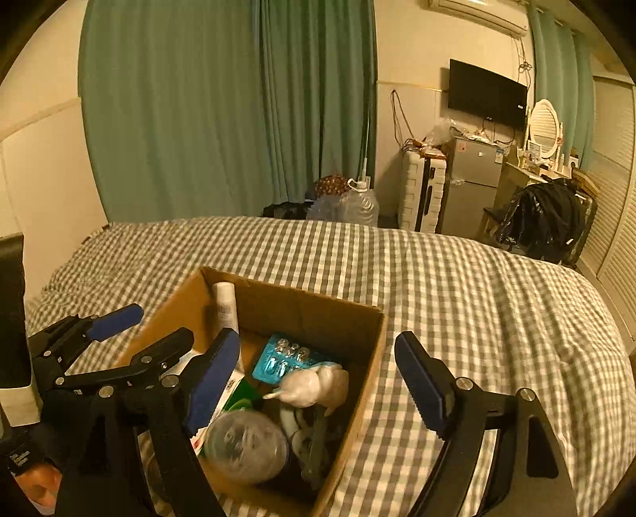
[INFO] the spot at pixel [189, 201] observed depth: 113 cm.
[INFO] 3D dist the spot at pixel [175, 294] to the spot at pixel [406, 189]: 158 cm.
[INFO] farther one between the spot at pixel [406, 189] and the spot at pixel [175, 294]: The spot at pixel [406, 189].
